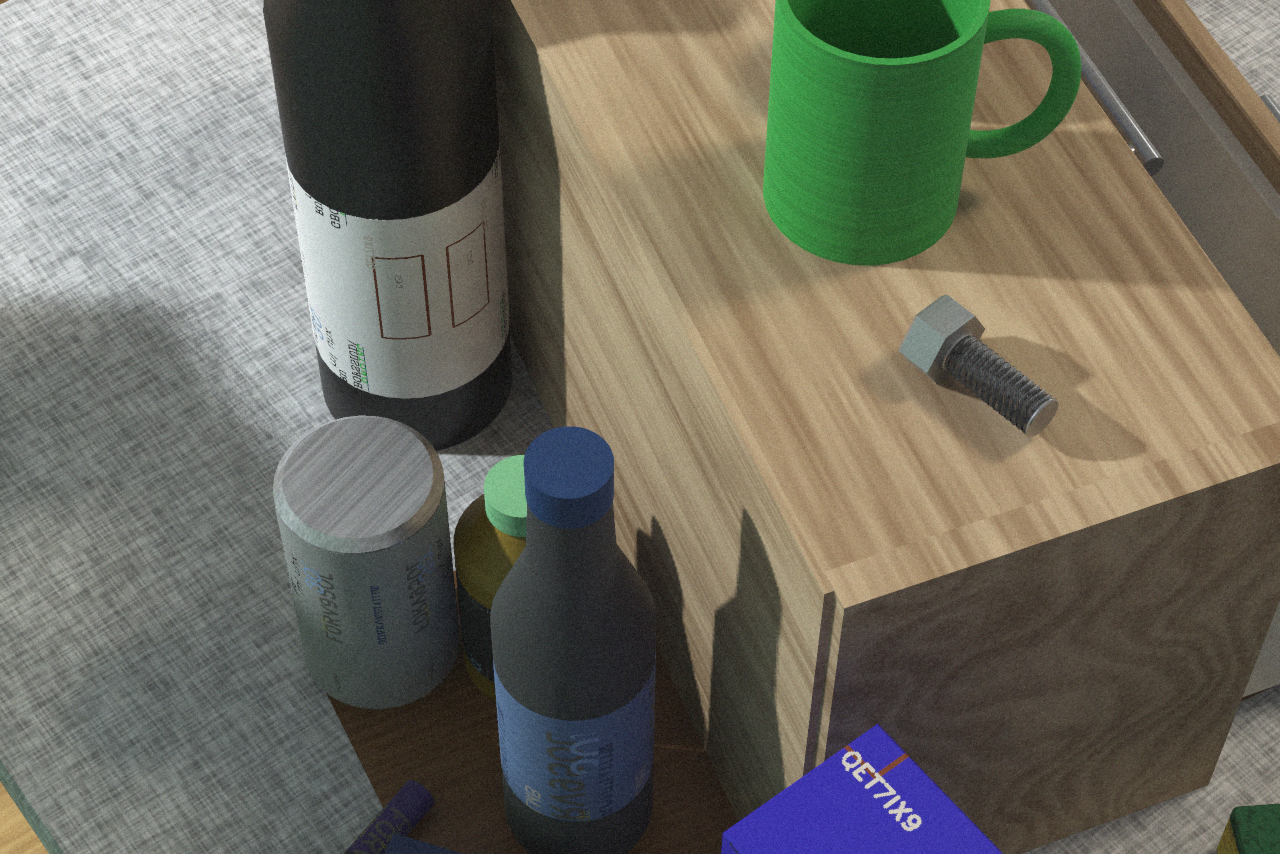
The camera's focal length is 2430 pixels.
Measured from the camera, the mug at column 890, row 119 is 80.0 centimetres away.
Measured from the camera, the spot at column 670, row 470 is 91.7 centimetres away.
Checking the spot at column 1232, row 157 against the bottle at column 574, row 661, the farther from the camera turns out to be the spot at column 1232, row 157.
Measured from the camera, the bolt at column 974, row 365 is 80.6 centimetres away.
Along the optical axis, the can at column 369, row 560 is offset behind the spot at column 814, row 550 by 14.0 centimetres.
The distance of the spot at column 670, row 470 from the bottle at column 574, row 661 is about 9.9 centimetres.
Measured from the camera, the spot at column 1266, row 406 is 81.9 centimetres away.
